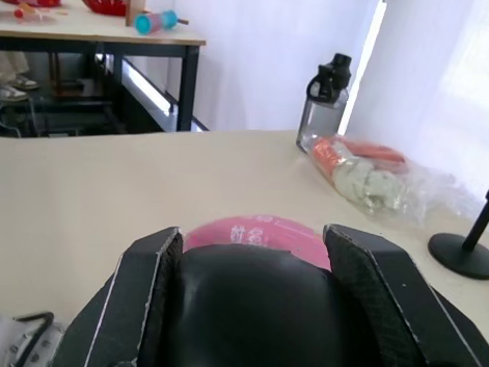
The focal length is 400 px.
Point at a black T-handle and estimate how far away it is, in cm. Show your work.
Location: (267, 352)
Edge pixels: (163, 356), (379, 356)
Size in pixels = 379 - 163 = 216 px
Physical size ~ 3.6 cm
Distance = focal length * physical size / size in pixels = 400 * 3.6 / 216 = 6.7 cm
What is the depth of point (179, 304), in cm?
7.2
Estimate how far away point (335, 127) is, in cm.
83.1
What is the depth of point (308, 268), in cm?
8.1
